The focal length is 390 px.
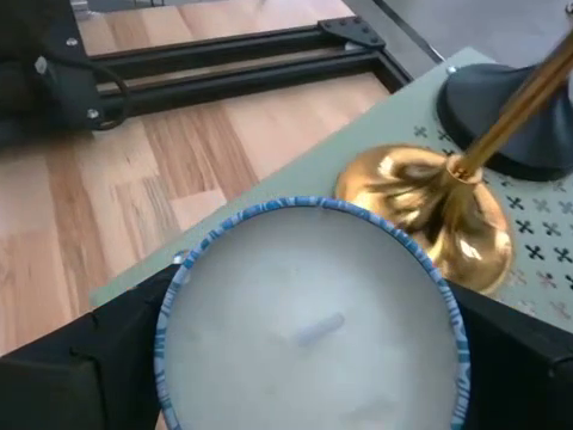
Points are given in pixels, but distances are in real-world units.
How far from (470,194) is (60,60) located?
35.6cm

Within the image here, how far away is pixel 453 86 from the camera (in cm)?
18.1

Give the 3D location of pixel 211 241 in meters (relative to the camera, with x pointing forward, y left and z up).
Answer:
(0.083, 0.016, -0.006)

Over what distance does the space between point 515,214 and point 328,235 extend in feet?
0.365

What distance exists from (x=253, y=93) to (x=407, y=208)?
0.310 metres

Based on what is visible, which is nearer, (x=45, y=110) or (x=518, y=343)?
(x=518, y=343)

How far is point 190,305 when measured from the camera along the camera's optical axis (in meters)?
0.080

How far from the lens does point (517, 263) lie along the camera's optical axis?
14.6 centimetres

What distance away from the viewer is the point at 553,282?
14.4cm

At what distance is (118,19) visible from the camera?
43.6 centimetres

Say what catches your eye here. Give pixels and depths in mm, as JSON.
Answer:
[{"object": "blue-rimmed cup", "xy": [314, 315], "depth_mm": 80}]

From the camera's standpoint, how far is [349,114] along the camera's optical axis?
1.355 ft

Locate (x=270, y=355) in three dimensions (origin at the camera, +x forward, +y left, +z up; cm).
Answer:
(7.8, 0.3, -2.8)

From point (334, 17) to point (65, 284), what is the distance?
433 mm

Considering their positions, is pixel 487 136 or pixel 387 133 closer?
pixel 487 136

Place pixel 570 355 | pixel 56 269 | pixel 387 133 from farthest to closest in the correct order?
pixel 56 269
pixel 387 133
pixel 570 355

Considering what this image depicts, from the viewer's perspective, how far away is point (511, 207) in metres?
0.160

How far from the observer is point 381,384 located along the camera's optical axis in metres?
0.077
